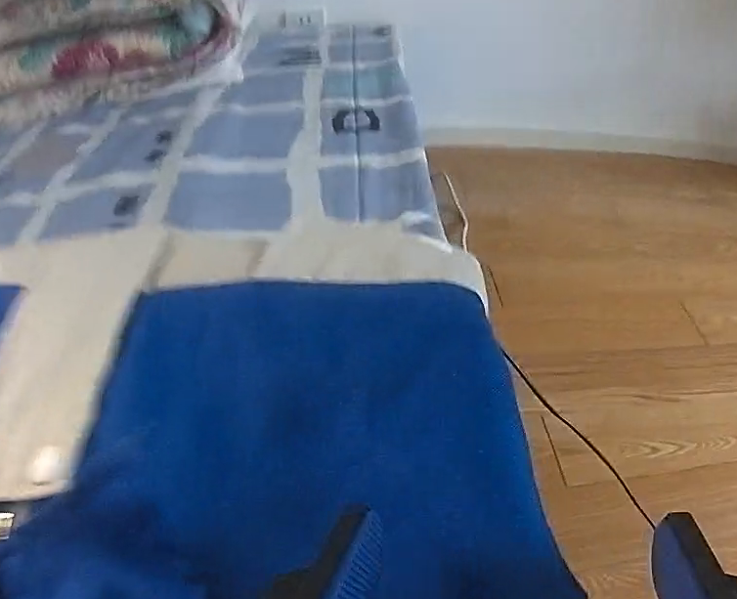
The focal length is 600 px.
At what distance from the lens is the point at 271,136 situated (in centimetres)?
70.4

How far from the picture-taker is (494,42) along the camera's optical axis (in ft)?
4.24

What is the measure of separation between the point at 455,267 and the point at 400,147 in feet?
1.51

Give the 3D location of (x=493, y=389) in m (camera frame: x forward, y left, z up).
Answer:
(0.171, -0.036, -0.026)

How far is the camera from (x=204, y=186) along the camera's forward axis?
1.982 ft

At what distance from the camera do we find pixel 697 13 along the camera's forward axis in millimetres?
1211

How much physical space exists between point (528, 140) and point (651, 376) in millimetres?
810

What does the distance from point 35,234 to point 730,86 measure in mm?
1568

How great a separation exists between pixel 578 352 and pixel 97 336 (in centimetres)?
74.3

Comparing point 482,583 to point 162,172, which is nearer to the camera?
point 482,583

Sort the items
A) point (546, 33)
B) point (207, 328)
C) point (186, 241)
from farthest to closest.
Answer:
point (546, 33)
point (186, 241)
point (207, 328)

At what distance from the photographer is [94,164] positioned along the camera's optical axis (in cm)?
67.2

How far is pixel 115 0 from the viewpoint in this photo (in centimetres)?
75.6

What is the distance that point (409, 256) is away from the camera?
0.781 ft

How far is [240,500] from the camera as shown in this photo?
15.5 cm

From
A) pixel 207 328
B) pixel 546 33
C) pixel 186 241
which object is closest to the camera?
pixel 207 328

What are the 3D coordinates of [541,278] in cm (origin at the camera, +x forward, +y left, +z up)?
(98.2, -28.8, 3.8)

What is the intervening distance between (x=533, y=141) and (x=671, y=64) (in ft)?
1.36

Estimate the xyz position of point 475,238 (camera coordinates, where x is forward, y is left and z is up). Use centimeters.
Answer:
(108.0, -19.1, 11.0)

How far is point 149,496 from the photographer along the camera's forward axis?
0.16 metres

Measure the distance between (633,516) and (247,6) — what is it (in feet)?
2.88

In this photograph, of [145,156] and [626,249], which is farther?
[626,249]

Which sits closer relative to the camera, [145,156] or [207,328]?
[207,328]
